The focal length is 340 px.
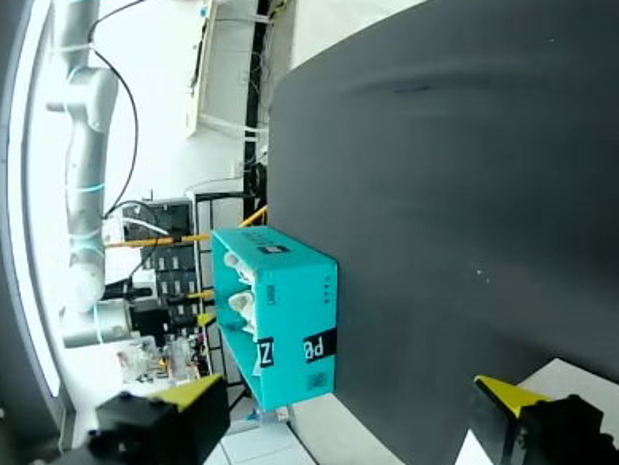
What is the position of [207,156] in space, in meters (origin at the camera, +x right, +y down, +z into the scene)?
(-1.021, -0.762, 3.190)

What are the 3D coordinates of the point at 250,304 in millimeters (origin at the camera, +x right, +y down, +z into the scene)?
(-144, 172, 789)

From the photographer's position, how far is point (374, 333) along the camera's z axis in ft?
1.676

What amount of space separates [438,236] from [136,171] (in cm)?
318.3

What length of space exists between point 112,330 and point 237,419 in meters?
3.012

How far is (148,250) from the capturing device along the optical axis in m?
2.778

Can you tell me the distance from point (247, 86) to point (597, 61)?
3.492 metres

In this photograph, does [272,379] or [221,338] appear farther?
[221,338]

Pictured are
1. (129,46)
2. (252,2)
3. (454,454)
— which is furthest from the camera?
(252,2)

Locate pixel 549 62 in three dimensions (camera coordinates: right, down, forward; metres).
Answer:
(0.219, -0.170, 0.227)

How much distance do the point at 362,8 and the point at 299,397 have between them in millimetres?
2010

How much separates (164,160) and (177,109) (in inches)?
20.22

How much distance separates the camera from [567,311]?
0.764 ft

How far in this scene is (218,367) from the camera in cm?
352.0

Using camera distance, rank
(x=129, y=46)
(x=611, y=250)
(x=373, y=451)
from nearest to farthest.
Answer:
(x=611, y=250), (x=373, y=451), (x=129, y=46)

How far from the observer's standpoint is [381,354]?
500mm

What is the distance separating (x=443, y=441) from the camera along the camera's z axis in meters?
0.372

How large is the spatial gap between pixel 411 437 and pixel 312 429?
8.714ft

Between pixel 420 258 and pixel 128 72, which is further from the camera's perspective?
pixel 128 72

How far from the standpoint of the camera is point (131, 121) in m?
2.797

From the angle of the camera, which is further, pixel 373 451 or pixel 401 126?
pixel 373 451

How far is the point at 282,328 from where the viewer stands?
0.564 m

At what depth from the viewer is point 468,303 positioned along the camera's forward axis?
1.126 ft
